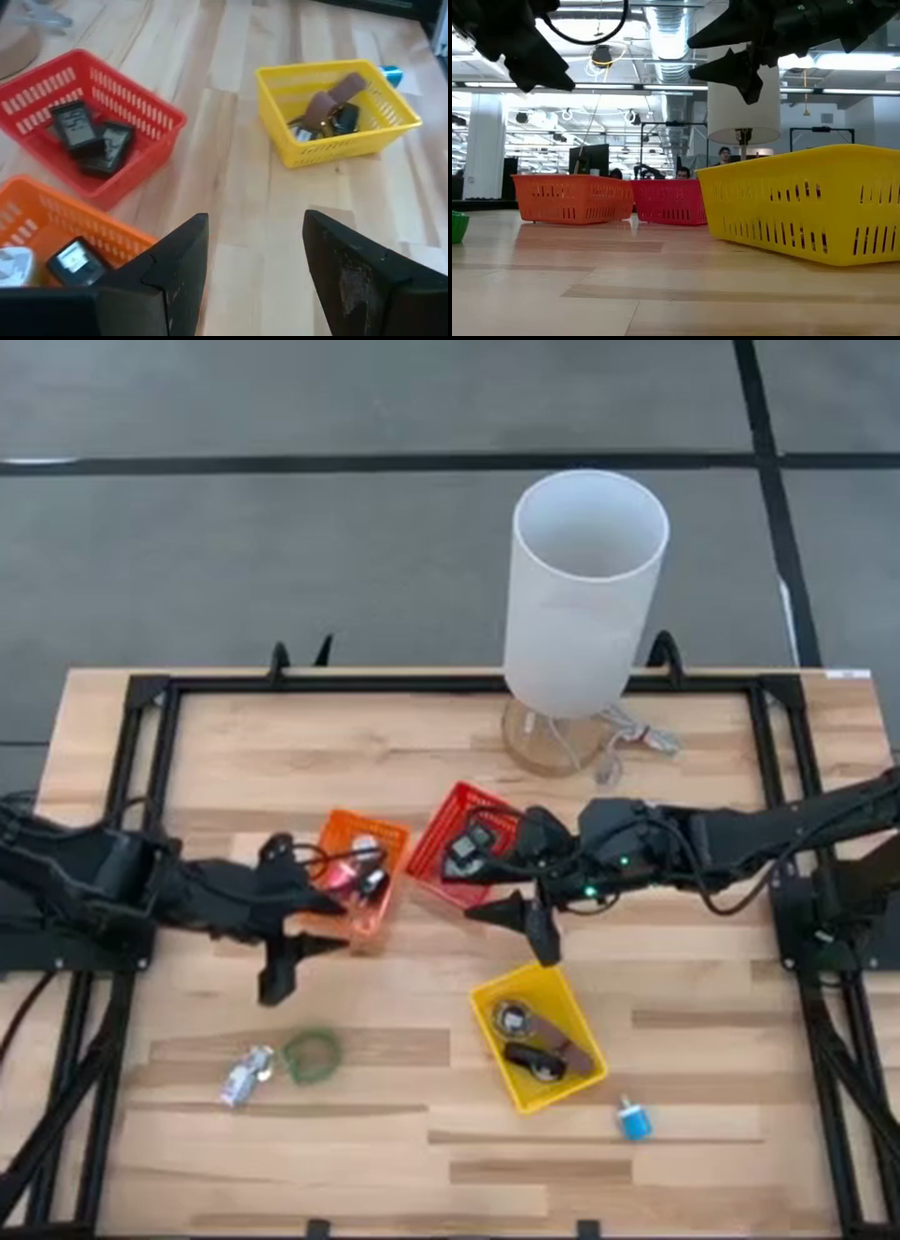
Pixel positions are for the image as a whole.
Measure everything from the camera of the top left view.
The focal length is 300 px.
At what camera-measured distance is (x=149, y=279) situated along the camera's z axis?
0.060 meters

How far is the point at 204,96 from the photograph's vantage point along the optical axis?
1.255ft

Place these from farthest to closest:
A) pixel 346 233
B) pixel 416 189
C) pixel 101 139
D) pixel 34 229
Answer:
pixel 416 189 → pixel 101 139 → pixel 34 229 → pixel 346 233

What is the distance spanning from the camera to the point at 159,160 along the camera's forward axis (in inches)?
11.68

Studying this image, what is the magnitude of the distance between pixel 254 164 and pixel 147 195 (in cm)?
11.7

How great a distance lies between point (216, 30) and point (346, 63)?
216 mm

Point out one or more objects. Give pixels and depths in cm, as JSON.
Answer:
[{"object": "red basket", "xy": [84, 121], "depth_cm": 30.4}, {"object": "yellow basket", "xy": [336, 106], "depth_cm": 34.8}]

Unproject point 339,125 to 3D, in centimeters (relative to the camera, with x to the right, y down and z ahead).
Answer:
(12.9, -4.7, 33.5)

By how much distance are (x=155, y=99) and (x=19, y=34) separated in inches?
8.48

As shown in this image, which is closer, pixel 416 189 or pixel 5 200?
pixel 5 200

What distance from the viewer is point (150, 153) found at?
261 mm

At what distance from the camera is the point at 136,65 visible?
403 mm

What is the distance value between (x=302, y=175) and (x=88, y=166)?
0.711 ft

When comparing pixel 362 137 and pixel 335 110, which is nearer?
pixel 362 137

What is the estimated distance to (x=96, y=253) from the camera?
22.7 cm

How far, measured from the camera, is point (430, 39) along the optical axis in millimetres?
525

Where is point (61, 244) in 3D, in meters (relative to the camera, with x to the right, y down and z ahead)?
(-0.137, 0.065, 0.258)

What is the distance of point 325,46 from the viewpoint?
47.9 centimetres
